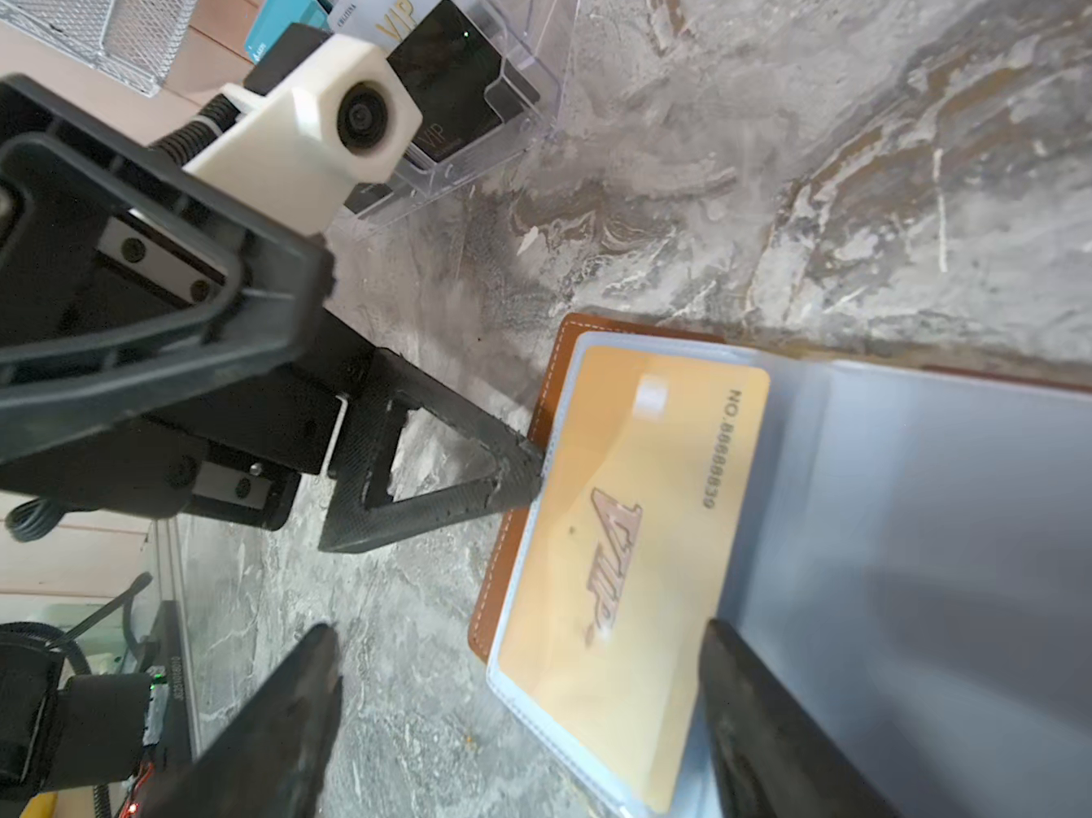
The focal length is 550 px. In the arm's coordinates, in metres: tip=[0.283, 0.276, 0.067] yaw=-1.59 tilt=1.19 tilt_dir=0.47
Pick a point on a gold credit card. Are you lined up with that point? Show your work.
Gold credit card: at (628, 539)
Going straight down, the gripper lands at: (656, 651)
Offset right in the image ≈ -0.004 m
Offset up in the image ≈ 0.023 m
Image right, in the arm's axes = (cos(yaw), sin(yaw)) = (cos(-1.59), sin(-1.59)) = (-0.019, -1.000)
Image up, in the arm's axes = (-sin(yaw), cos(yaw)) = (1.000, -0.019)
Move = offset right × image right + offset up × image up = -0.004 × (-0.019, -1.000) + 0.023 × (1.000, -0.019) = (0.023, 0.004) m
Target = tip + move = (0.283, 0.276) + (0.023, 0.004) = (0.306, 0.280) m
Distance to move = √(0.023² + 0.004²) = 0.023 m
Lined up (within 0.02 m)? 0.023 ≥ 0.02, so no
